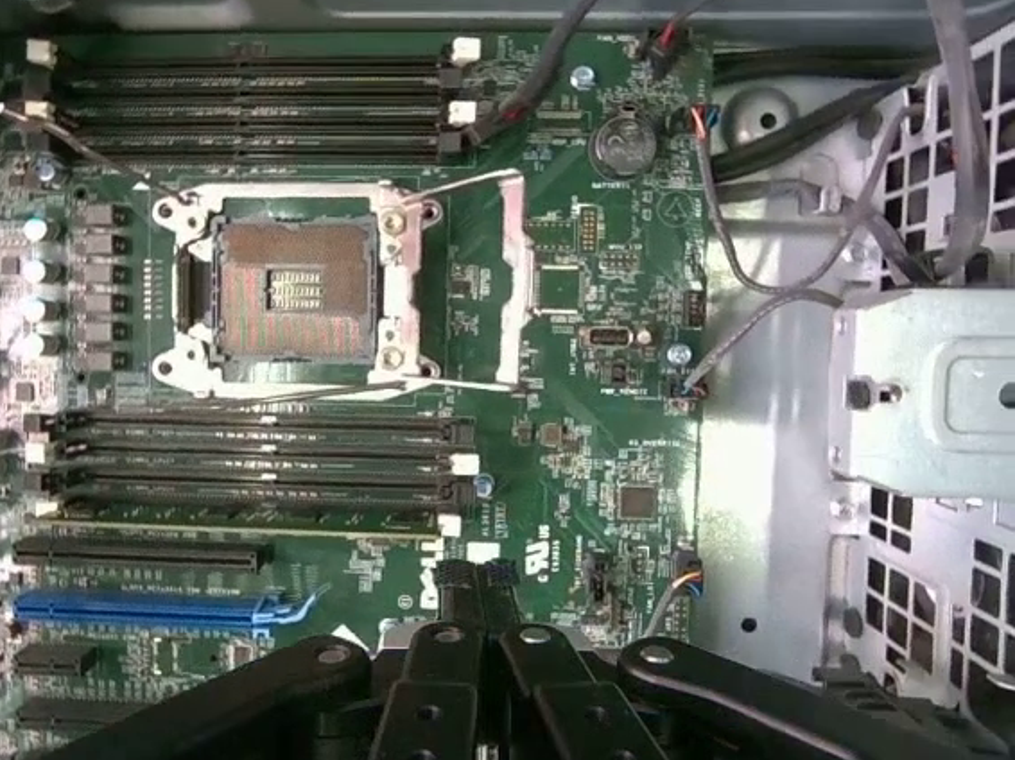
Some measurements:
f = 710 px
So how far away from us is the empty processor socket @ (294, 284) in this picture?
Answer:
Roughly 24.8 centimetres from the viewpoint.
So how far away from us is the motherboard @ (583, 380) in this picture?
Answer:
Roughly 24.7 centimetres from the viewpoint.
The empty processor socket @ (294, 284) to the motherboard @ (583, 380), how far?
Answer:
My estimate is 10.7 centimetres.
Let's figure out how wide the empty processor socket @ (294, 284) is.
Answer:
Close to 5.7 centimetres.
